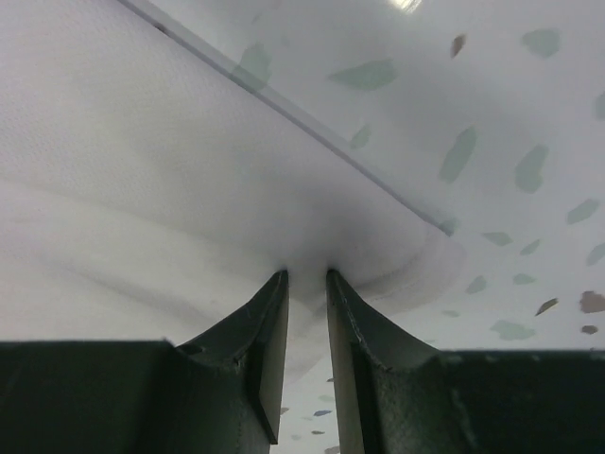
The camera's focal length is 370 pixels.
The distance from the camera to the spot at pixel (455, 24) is 0.094 m.
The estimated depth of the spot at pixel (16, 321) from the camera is 0.160 m.
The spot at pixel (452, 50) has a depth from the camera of 0.098 m.
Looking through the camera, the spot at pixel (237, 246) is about 0.138 m away.
